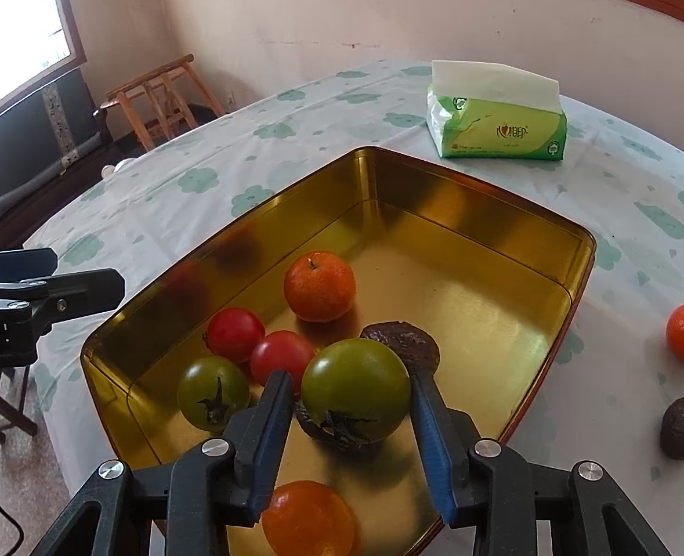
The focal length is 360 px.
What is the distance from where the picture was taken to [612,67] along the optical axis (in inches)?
18.66

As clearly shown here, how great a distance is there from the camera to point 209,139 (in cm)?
44.2

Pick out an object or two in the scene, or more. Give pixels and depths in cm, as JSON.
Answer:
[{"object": "green tomato", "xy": [354, 387], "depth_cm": 10.3}, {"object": "gold tin", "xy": [538, 225], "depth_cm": 18.6}]

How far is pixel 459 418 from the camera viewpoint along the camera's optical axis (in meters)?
0.09

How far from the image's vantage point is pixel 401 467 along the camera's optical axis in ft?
0.47

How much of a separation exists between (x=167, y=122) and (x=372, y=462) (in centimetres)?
143.4

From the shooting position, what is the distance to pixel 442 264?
225 mm

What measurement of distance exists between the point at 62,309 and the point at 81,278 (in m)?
0.02

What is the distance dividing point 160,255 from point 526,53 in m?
0.83

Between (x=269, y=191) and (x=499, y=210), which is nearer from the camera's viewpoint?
(x=499, y=210)

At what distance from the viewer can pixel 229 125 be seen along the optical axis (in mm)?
468

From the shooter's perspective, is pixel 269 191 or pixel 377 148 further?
pixel 269 191

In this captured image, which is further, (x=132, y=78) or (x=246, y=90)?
(x=132, y=78)

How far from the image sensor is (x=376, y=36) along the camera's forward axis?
0.91 m

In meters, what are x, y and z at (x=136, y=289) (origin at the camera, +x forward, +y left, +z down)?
(0.250, 0.163, 0.008)

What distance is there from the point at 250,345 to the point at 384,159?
157 millimetres

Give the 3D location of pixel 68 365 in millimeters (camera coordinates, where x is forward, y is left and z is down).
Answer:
(203, 205, 63)

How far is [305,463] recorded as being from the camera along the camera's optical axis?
150 mm
